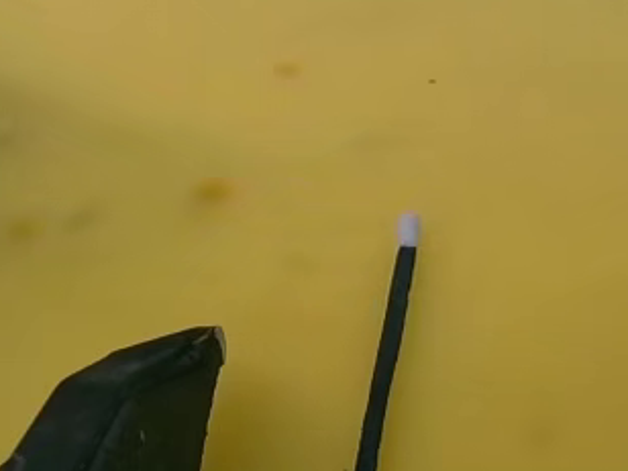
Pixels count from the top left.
**Question:** How far away does the black match located at x=386, y=361 sit from the point where this was shot?
[A] 5 inches
[B] 9 inches
**Answer:** A

**Question:** How far away does the point at x=384, y=255 sit from the point where this was shot?
[A] 5 inches
[B] 11 inches
**Answer:** A

**Question:** How far away does the point at x=86, y=372 sit from the point where this was shot?
[A] 5 inches
[B] 3 inches
**Answer:** B

**Question:** How far away does the point at x=190, y=241 sit from the point where this was shot?
[A] 3 inches
[B] 6 inches
**Answer:** B

